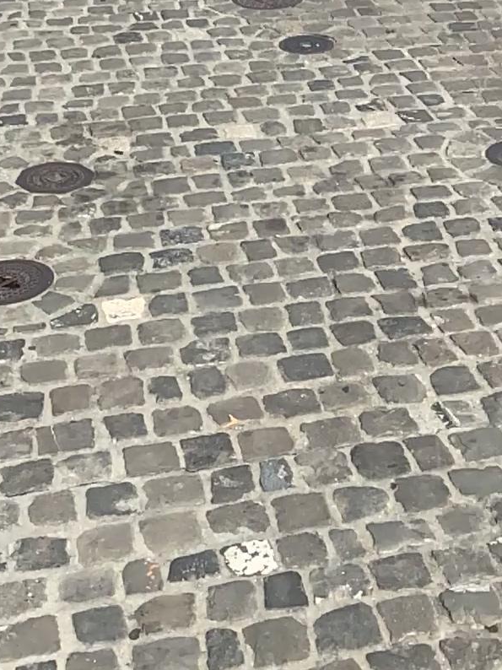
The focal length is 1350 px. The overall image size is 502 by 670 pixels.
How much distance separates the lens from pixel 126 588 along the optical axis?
2.18m

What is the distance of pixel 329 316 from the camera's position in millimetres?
2846

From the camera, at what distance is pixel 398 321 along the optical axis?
282 cm

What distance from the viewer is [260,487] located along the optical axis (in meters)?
2.38

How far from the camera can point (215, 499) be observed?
236cm

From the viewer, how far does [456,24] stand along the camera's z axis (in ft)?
14.4

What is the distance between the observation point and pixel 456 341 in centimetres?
274

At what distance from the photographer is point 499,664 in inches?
79.1
